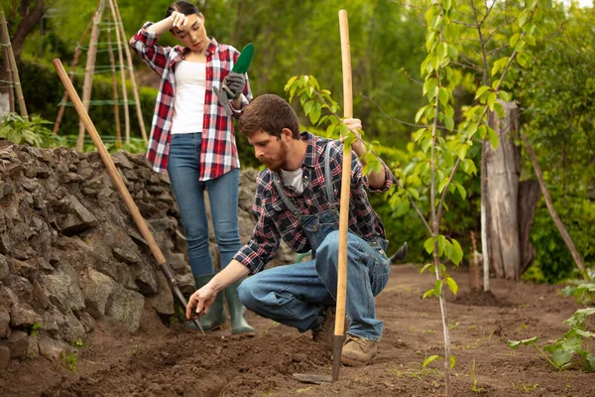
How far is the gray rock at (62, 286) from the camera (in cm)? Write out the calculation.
Edges: (60, 262), (83, 308)
True size ≈ 27.3 cm
Size in the image = √((83 - 60)² + (308 - 262)²) = 51 px
Focal length ≈ 750 px
Depth = focal length · true size / size in the image = 750 · 27.3 / 51 = 401.5 cm
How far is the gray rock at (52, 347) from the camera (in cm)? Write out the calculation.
Edges: (38, 337), (71, 350)
True size ≈ 16.5 cm
Size in the image = √((71 - 38)² + (350 - 337)²) = 35 px
Depth = focal length · true size / size in the image = 750 · 16.5 / 35 = 353.6 cm
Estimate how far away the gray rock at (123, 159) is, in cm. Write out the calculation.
Edges: (117, 151), (131, 169)
True size ≈ 15.4 cm
Size in the image = √((131 - 117)² + (169 - 151)²) = 23 px
Depth = focal length · true size / size in the image = 750 · 15.4 / 23 = 502.2 cm
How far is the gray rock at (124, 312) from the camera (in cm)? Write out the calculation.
Edges: (133, 290), (119, 327)
True size ≈ 23.5 cm
Size in the image = √((133 - 119)² + (327 - 290)²) = 40 px
Depth = focal length · true size / size in the image = 750 · 23.5 / 40 = 440.6 cm
